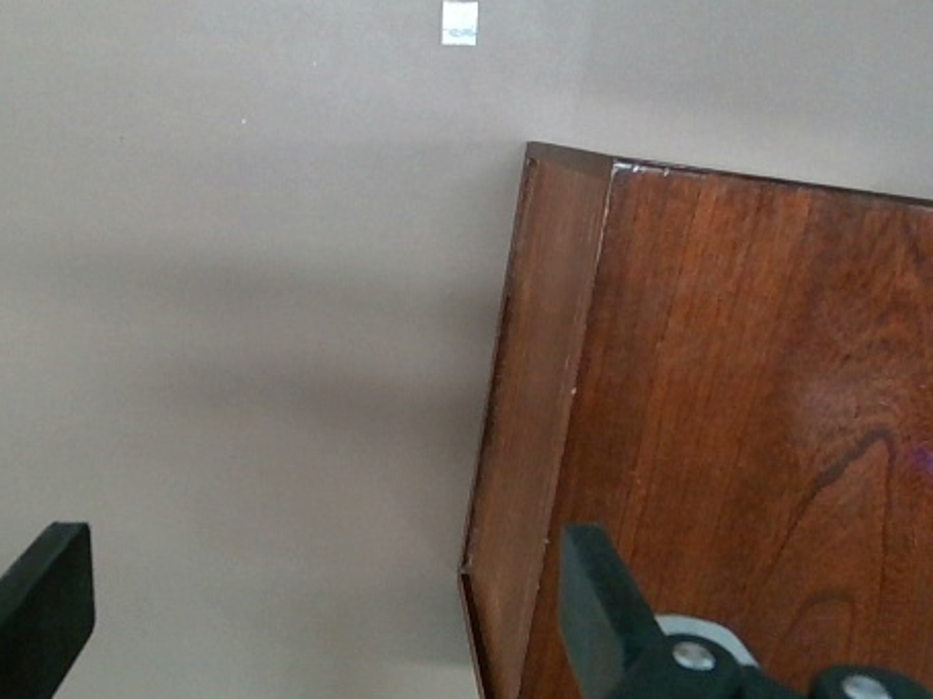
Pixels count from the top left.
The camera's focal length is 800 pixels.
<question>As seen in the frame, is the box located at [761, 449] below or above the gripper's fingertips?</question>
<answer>above</answer>
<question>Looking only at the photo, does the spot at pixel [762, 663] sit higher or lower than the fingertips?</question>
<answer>lower</answer>
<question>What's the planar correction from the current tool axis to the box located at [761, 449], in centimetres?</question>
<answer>19.9 right, 5.5 down</answer>
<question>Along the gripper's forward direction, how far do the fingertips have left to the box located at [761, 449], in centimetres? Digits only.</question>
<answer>22.0</answer>
